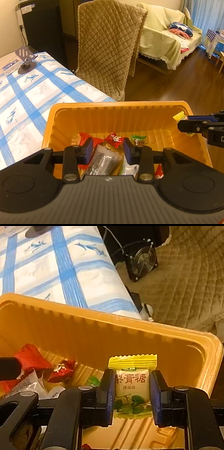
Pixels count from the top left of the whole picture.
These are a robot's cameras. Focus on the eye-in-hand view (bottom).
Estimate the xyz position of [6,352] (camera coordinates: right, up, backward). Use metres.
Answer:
(-0.135, -0.020, -0.325)

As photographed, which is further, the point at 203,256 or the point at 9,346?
the point at 203,256

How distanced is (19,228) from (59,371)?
50.3cm

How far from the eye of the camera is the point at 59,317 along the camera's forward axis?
0.27 metres

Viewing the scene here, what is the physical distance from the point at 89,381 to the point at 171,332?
4.49 inches

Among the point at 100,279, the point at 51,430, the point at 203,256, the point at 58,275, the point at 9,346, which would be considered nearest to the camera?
the point at 51,430

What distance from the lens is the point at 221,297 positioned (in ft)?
2.38

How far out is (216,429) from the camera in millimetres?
68

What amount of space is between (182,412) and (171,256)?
883 millimetres

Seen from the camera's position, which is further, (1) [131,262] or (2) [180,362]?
(1) [131,262]

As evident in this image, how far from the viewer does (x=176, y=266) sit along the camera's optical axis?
2.819 feet

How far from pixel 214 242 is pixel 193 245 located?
0.14 metres

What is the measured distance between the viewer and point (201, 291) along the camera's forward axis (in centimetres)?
76.5

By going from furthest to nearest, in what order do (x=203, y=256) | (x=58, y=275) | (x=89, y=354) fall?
(x=203, y=256) → (x=58, y=275) → (x=89, y=354)

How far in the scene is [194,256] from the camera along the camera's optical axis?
0.85 metres

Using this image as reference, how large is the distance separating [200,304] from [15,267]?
1.699 ft

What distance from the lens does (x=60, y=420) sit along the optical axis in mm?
75

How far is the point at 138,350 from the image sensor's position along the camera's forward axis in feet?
0.77

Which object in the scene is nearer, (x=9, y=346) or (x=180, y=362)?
(x=180, y=362)

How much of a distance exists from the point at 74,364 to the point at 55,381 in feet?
0.10

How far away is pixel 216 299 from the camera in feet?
2.40

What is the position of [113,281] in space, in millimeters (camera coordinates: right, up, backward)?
(2, 85, -394)

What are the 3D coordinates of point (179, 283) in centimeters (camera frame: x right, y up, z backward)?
(21.4, 17.2, -81.2)
